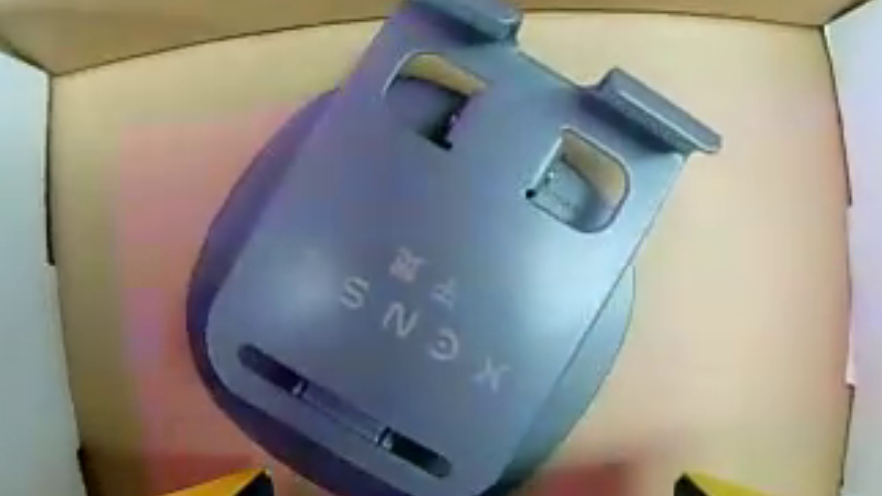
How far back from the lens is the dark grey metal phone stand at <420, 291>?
About 3.5 inches
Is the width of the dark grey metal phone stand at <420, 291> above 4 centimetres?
Yes
